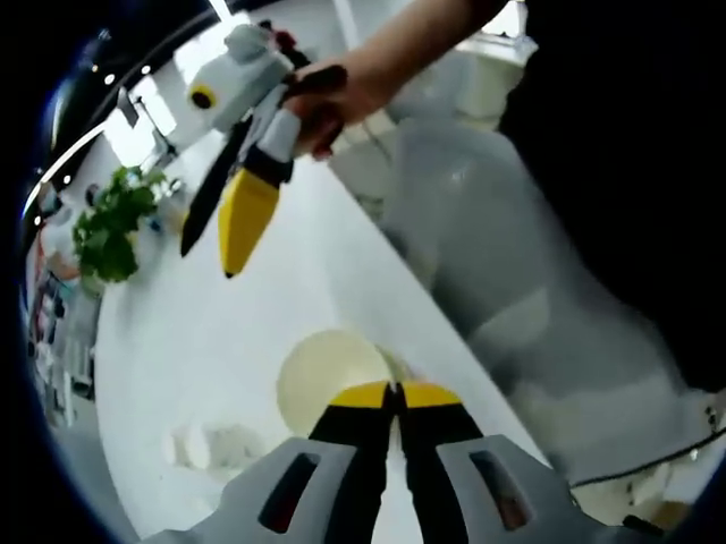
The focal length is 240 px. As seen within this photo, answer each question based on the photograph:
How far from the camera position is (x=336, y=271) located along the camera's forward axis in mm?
304

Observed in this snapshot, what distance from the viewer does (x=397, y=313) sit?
0.866 feet

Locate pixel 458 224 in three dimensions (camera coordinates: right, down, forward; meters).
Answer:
(0.074, -0.057, 0.242)

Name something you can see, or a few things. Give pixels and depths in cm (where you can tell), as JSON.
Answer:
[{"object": "pale paper cup", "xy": [329, 380]}, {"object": "white worktop", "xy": [204, 351], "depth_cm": 27.6}, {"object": "plant", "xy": [114, 227]}]

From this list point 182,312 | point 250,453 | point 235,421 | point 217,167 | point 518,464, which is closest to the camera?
point 518,464

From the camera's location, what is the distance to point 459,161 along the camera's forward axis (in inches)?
8.49

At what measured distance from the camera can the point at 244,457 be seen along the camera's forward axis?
0.570ft

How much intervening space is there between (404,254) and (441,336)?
12.2cm

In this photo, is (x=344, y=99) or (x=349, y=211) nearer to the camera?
(x=344, y=99)

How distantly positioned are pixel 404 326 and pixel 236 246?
0.197 metres

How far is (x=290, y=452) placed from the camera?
52 mm

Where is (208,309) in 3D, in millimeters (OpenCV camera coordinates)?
(-296, 51, 313)

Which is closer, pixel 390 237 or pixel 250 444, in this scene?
pixel 250 444

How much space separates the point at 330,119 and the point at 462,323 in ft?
0.806

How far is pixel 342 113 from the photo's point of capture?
175 mm

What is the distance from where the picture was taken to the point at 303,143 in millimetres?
165

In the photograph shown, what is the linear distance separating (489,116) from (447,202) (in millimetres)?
2322

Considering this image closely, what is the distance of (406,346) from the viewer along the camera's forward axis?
0.244 metres
